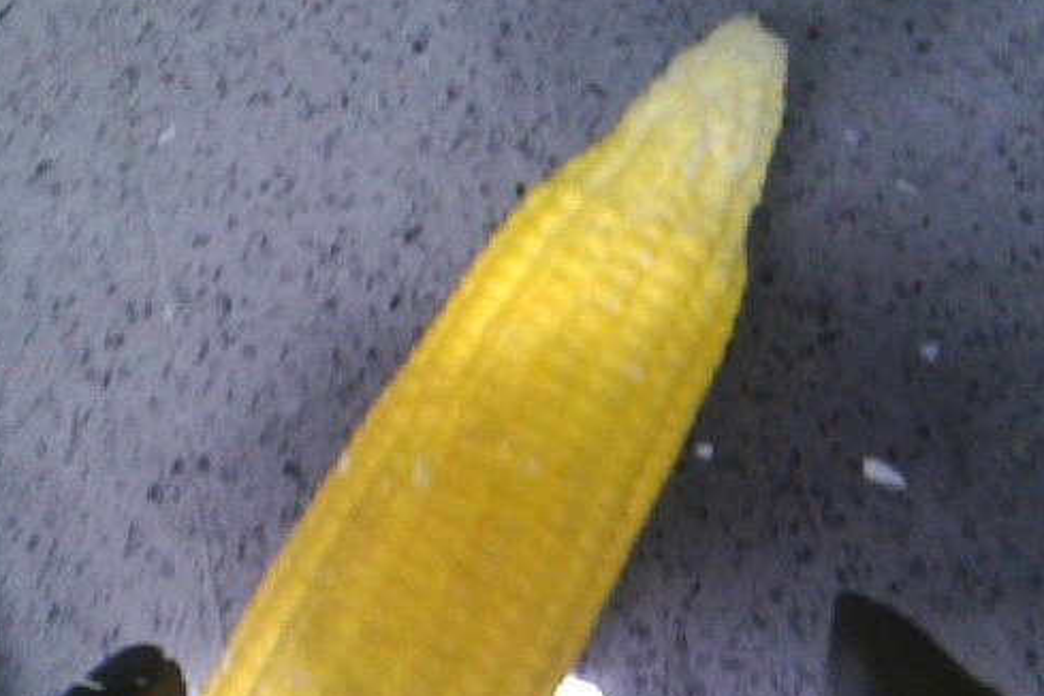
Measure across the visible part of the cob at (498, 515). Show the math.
Real size ≈ 4.6 cm
Edges: (354, 441), (617, 577)
Size in the image = √((617 − 354)² + (577 − 441)²) = 296 px
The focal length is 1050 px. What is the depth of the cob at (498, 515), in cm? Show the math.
Distance = focal length × real size / size in the image = 1050 × 4.6 / 296 = 16.3 cm
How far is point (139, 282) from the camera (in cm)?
20.0
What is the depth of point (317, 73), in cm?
19.5
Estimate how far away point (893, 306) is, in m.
0.184
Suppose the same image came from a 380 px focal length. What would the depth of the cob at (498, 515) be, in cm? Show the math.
Distance = focal length × real size / size in the image = 380 × 4.6 / 296 = 5.9 cm
